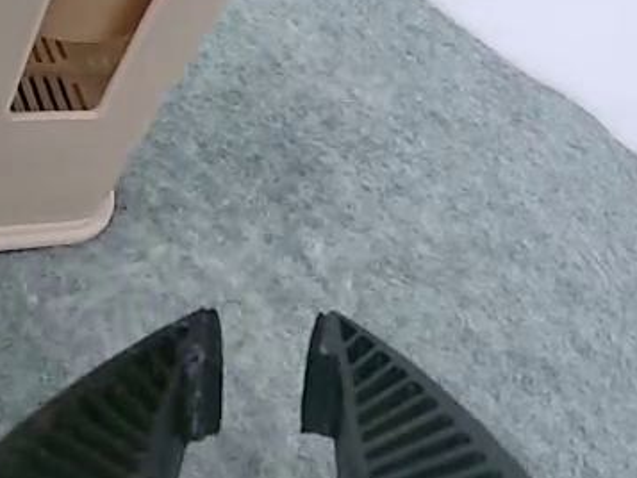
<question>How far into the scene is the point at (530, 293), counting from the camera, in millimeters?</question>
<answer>310mm.</answer>
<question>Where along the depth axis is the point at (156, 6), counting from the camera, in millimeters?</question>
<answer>158mm.</answer>
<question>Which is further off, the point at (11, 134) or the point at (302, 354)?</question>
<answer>The point at (302, 354).</answer>
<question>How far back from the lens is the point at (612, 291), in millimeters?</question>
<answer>337mm.</answer>
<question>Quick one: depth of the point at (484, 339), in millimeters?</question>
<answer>283mm.</answer>
